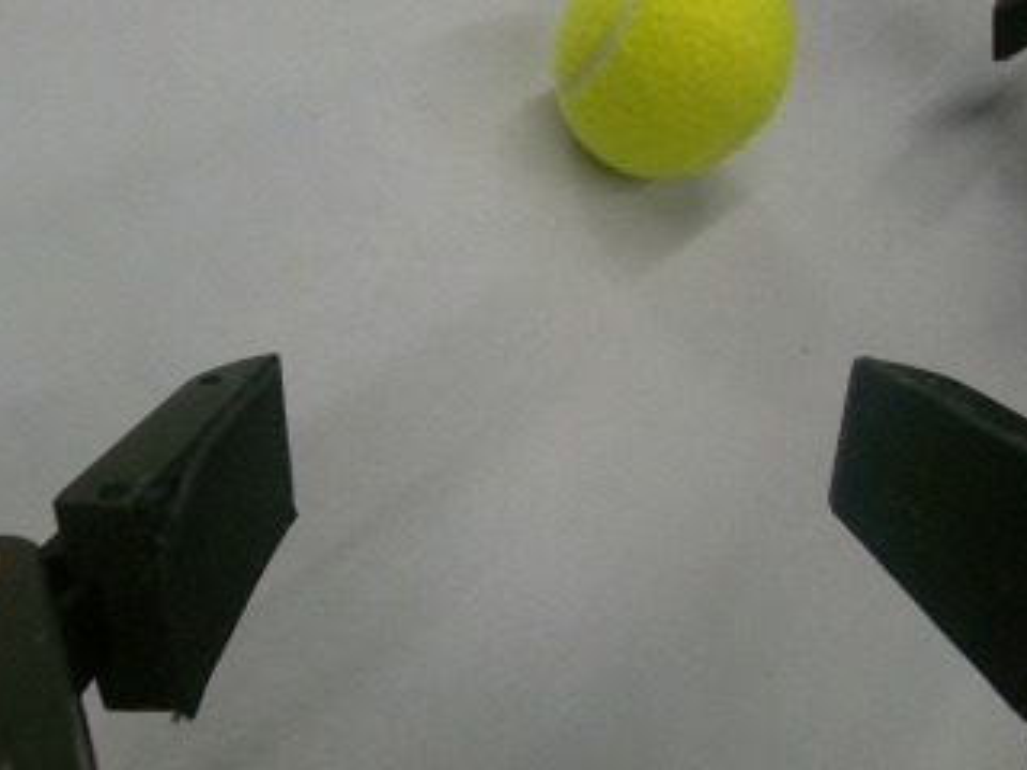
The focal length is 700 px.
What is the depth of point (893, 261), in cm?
24.5
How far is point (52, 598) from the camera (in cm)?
6.0
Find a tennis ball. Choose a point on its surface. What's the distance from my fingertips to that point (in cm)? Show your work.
Where the fingertips would meet: at (553, 397), depth ≈ 11.2 cm
Tennis ball: at (672, 65), depth ≈ 17.3 cm
Forward = object depth - fingertip depth = 17.3 - 11.2 = 6.1 cm
Right of the fingertips ≈ 3.5 cm
Down from the fingertips ≈ -8.2 cm
Total distance = √(forward² + right² + down²) = √(6.1² + 3.5² + (-8.2)²) = 10.8 cm
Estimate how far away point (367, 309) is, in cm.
18.1
